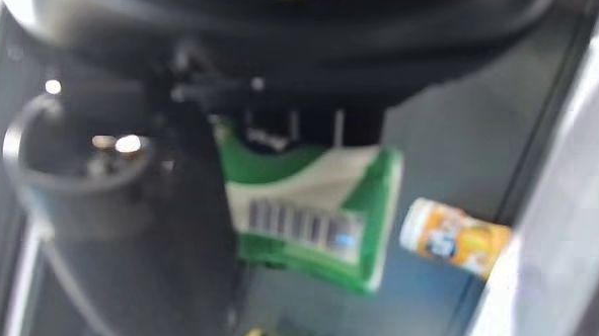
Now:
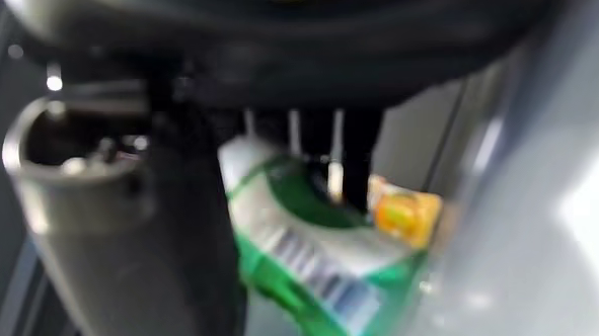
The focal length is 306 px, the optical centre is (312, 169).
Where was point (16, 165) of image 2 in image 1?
on the gripper
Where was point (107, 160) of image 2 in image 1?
on the gripper
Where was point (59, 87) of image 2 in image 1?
on the gripper
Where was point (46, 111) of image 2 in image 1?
on the gripper
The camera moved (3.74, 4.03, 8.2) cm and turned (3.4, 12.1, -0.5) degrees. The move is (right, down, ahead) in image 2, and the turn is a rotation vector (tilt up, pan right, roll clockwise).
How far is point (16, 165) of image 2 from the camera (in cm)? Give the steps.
Match in image 1: it moves with the camera, so can't triangulate
Estimated depth ≈ 5.1 cm
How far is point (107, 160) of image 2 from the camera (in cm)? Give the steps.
Match in image 1: it moves with the camera, so can't triangulate
Estimated depth ≈ 5.4 cm
